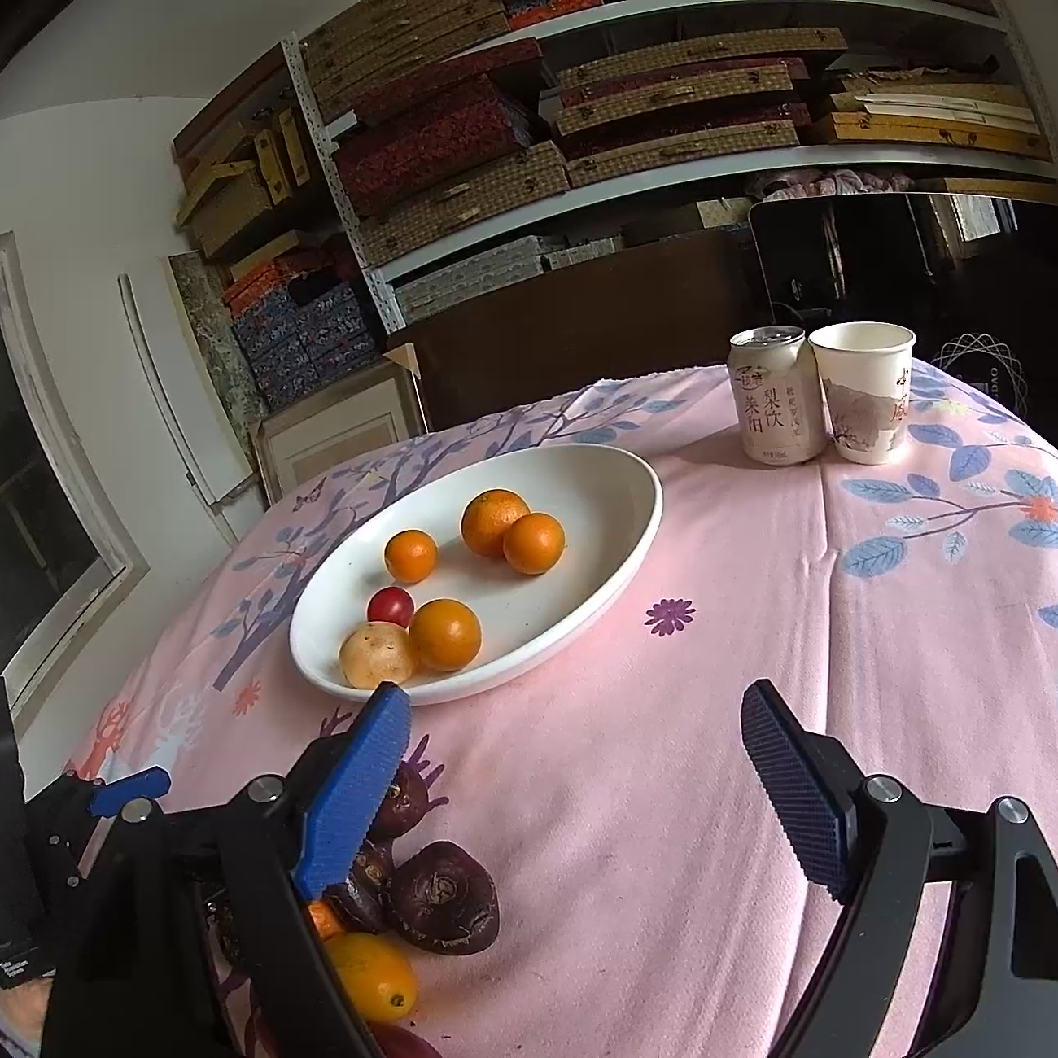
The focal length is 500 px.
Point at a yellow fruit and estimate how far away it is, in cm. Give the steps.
Location: (495, 509)
Edge pixels: (472, 550), (509, 491)
Size in the image = sqrt((509 - 472)^2 + (550 - 491)^2) = 70 px
Real size ≈ 4.5 cm
Depth = focal length * real size / size in the image = 500 * 4.5 / 70 = 32.1 cm
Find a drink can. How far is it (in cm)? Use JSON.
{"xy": [771, 361], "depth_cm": 28.8}
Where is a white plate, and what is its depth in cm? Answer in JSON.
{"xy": [604, 494], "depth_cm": 34.2}
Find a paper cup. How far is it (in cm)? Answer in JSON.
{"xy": [861, 358], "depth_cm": 24.5}
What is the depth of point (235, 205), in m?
0.971
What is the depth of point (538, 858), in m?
0.163
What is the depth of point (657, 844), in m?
0.156
